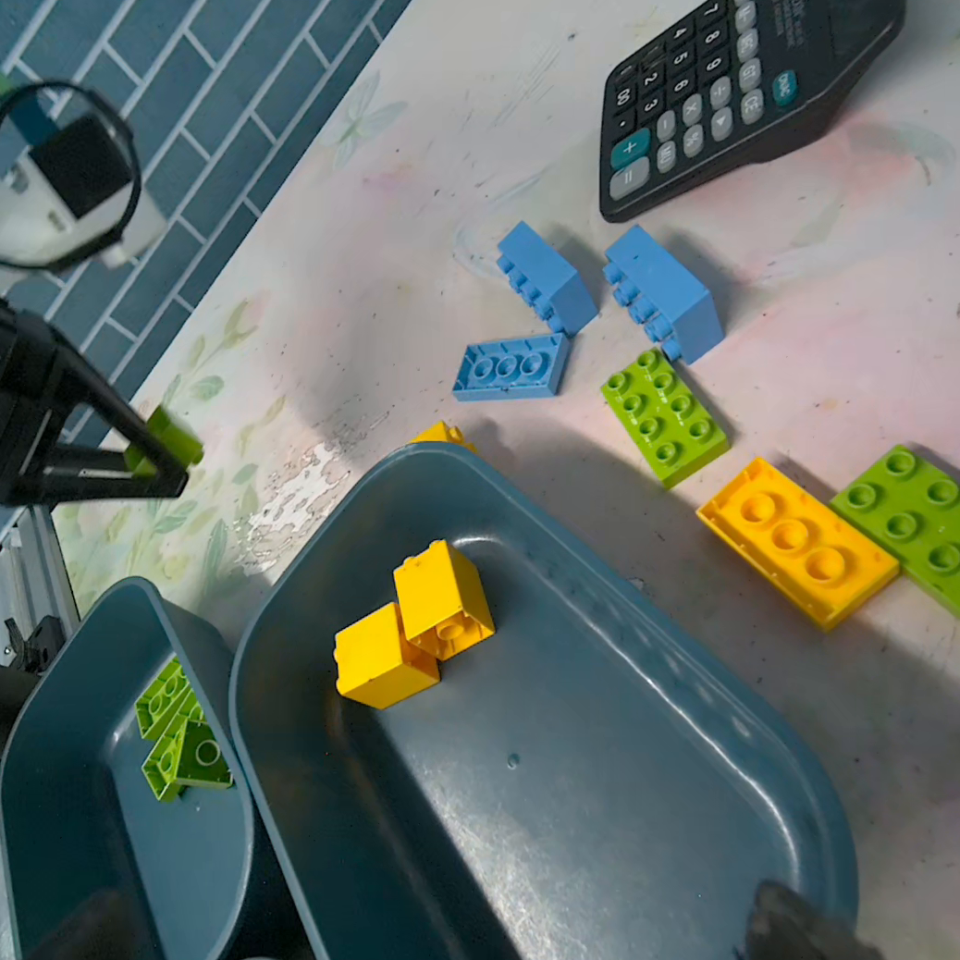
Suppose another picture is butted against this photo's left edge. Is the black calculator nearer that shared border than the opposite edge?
No.
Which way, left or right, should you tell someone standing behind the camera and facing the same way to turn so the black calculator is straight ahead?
Right.
